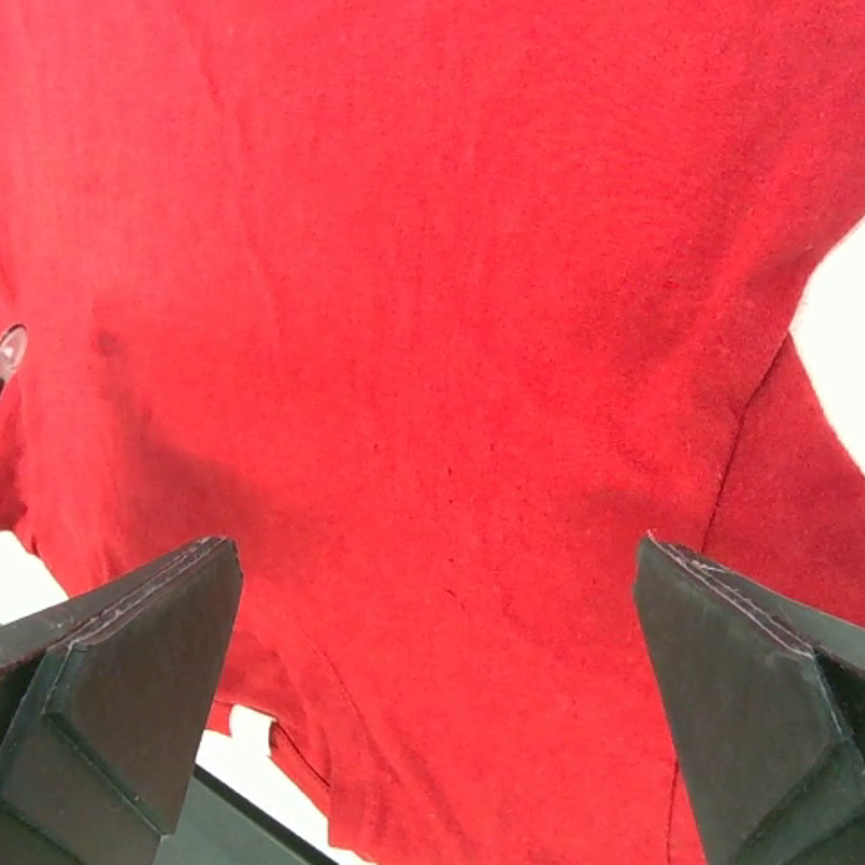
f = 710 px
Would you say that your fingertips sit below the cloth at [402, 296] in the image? yes
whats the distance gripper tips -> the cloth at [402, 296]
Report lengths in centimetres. ~14.2 centimeters
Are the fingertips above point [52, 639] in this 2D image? yes
